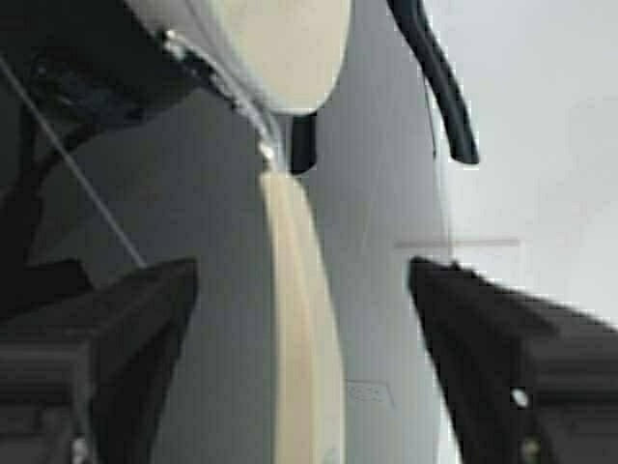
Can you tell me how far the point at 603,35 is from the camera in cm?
73.3

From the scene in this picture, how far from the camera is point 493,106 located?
0.830 metres

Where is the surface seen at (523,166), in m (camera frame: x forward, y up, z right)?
(0.886, 0.116, 0.293)

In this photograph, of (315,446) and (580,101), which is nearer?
(315,446)

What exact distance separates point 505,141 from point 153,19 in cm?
76.9

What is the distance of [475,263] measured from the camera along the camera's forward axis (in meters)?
1.021

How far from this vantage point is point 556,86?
0.791 meters

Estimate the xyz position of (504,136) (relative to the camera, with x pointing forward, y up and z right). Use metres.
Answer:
(0.860, 0.152, 0.259)

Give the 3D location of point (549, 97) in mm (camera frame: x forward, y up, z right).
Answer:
(803, 192, 298)

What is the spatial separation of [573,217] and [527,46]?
0.932ft

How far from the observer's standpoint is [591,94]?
788 mm

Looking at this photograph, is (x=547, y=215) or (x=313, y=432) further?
(x=547, y=215)

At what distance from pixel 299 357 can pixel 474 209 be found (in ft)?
2.783

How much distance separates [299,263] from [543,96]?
736mm

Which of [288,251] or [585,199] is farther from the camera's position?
[585,199]

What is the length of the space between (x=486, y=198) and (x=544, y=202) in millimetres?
80

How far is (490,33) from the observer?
2.480 feet

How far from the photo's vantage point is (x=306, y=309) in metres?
0.155

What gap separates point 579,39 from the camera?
74.2cm

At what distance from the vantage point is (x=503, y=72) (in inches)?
31.15

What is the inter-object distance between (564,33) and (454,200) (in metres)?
0.290
